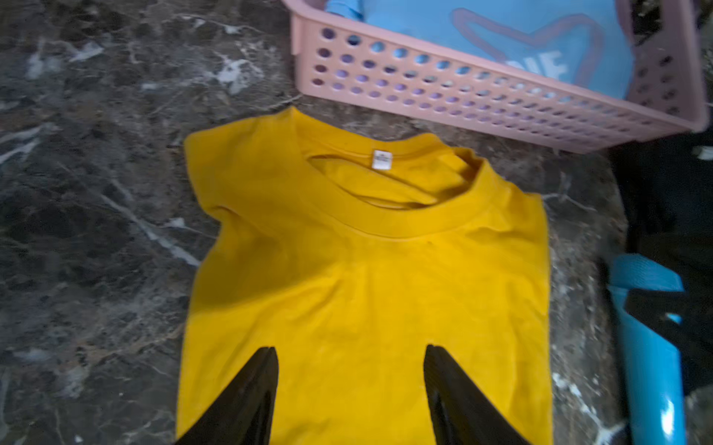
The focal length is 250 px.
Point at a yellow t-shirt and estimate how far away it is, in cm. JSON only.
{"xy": [360, 264], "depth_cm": 18.6}
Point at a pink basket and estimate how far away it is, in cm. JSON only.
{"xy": [479, 95], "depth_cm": 18.6}
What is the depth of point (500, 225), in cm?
21.8
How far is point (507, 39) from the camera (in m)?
0.19
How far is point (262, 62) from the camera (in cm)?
19.9
